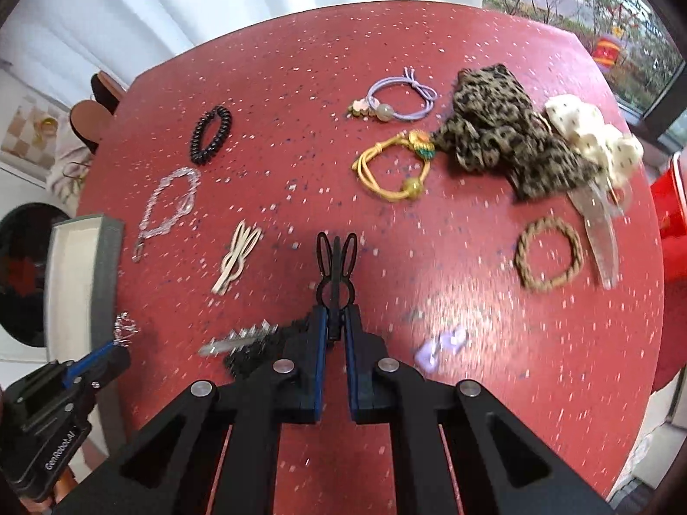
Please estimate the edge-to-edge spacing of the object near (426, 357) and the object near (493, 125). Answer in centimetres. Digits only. 8.8
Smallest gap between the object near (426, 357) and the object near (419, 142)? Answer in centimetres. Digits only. 8.3
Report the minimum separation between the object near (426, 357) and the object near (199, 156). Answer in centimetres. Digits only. 22.1
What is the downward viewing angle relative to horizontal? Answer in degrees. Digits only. 75
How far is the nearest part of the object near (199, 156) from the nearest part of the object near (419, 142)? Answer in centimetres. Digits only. 12.5
